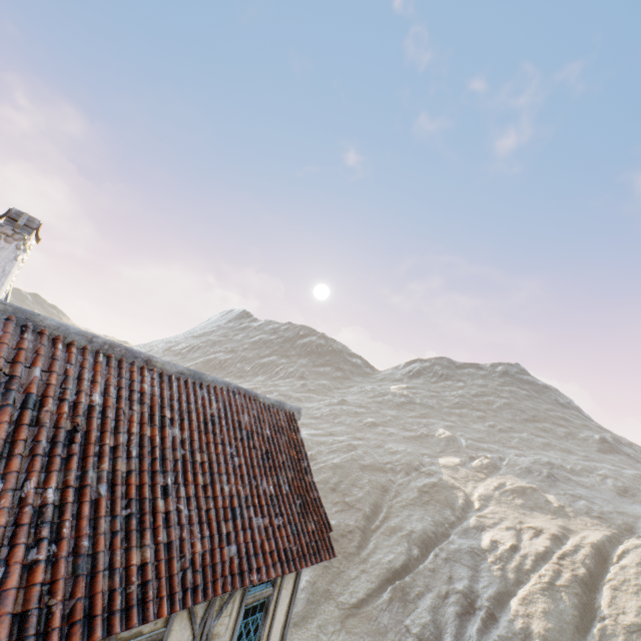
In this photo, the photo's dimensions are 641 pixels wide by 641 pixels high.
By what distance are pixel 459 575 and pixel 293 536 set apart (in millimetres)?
26549

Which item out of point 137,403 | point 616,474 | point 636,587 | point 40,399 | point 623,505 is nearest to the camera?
point 40,399

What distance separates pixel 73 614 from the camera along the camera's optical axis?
3268 millimetres

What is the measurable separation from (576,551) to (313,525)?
34.1 metres

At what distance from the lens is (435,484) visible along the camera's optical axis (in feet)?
126

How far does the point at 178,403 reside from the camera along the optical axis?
20.5 ft

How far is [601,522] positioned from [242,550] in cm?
4562

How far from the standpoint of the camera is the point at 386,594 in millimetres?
23172

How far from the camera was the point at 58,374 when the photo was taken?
182 inches

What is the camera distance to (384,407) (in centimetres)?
7331

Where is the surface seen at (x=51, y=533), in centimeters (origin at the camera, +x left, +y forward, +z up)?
(298, 355, -236)

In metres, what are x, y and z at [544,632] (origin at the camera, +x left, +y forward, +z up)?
(-14.30, 20.47, -19.93)

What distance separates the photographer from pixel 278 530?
6512mm

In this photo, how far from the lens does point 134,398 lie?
541 cm

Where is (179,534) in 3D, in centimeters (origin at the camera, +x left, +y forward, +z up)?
(208, 473, -316)

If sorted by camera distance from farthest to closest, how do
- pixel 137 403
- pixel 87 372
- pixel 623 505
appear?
pixel 623 505 → pixel 137 403 → pixel 87 372

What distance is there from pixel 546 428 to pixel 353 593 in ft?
227

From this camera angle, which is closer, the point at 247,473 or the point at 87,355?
the point at 87,355

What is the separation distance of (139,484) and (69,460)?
1020 mm

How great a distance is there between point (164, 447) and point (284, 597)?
14.1ft

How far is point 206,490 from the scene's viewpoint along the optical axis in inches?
221

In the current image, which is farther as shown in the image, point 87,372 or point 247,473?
point 247,473

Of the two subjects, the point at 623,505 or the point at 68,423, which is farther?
the point at 623,505
